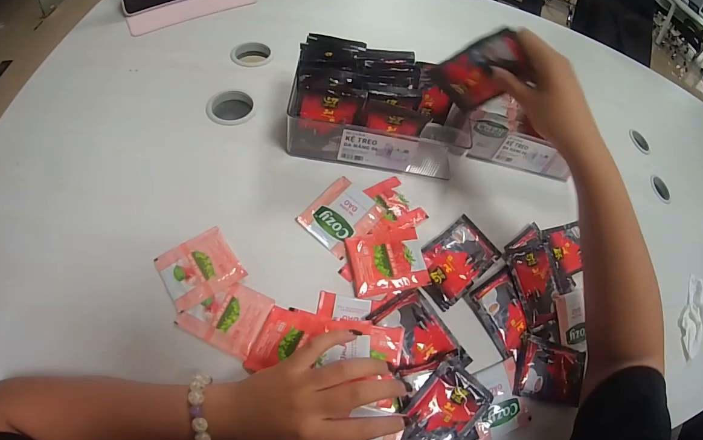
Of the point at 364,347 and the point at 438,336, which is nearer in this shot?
the point at 364,347

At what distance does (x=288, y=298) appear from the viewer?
13.43 inches

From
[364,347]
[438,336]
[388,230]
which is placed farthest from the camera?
[388,230]

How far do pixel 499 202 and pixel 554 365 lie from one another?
8.30 inches

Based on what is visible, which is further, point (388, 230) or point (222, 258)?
point (388, 230)

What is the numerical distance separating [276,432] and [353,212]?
23.6cm

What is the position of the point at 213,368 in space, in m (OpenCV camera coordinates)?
(-0.117, 0.133, 0.292)

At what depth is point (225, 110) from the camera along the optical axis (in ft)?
1.471

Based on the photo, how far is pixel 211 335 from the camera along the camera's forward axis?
1.008 ft

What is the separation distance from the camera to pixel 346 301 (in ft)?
1.141

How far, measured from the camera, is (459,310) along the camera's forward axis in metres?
0.364

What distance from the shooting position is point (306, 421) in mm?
219

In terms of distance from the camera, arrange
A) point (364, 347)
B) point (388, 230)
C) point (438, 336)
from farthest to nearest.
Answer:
point (388, 230) > point (438, 336) > point (364, 347)

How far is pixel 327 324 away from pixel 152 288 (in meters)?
0.171

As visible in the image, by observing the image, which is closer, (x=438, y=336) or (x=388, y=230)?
(x=438, y=336)

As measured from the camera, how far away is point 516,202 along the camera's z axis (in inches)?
17.60

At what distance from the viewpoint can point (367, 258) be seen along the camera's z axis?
0.366 m

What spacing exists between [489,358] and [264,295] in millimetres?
233

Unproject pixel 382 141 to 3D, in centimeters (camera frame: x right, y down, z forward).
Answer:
(3.4, -8.4, 39.8)

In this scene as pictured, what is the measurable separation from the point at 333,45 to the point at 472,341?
0.355 meters

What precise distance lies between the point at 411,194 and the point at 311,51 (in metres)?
0.200

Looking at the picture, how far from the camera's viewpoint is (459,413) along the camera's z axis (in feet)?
0.975

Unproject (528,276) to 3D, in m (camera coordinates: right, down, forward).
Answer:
(0.200, 0.066, 0.382)
